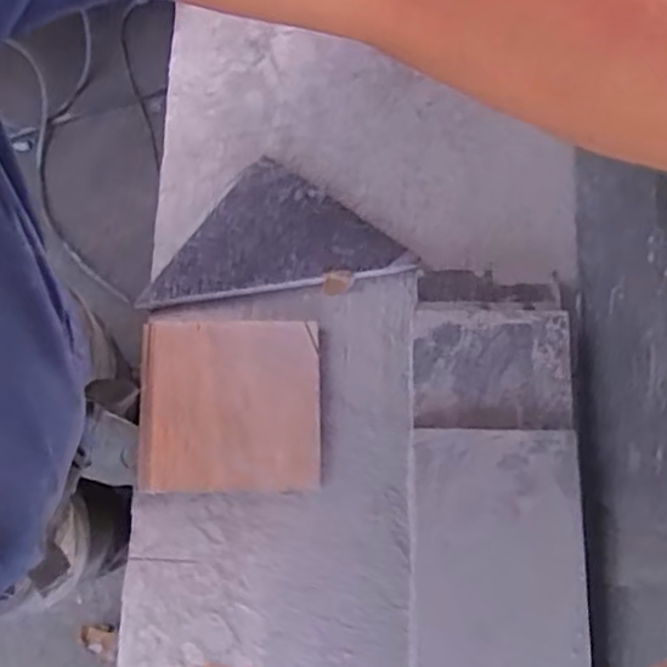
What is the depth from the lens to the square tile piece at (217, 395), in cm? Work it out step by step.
Edge pixels: (140, 408), (321, 408)
True size parallel to the image plane ≈ 18.0 cm
Size in pixels = 321 − 140 = 181 px
Focal length ≈ 710 px
Distance from the camera = focal length × true size ÷ size in pixels = 710 × 18.0 ÷ 181 = 70.6 cm
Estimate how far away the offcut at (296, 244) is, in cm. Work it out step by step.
Edge pixels: (138, 303), (419, 260)
True size parallel to the image plane ≈ 29.3 cm
Size in pixels = √((419 − 138)² + (303 − 260)²) = 284 px
Distance from the camera = focal length × true size ÷ size in pixels = 710 × 29.3 ÷ 284 = 73.2 cm
